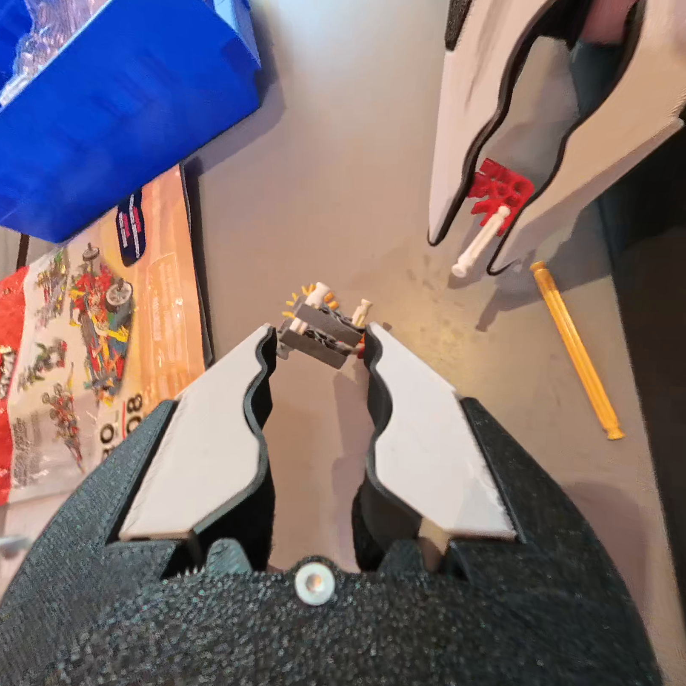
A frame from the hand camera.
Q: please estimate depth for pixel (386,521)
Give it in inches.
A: 2.8 inches
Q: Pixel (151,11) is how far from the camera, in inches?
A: 8.0 inches
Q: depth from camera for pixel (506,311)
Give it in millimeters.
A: 182 millimeters
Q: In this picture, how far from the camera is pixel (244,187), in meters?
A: 0.269 meters
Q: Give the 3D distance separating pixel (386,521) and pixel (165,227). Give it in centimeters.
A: 27.5 centimeters
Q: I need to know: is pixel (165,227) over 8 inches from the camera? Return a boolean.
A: true
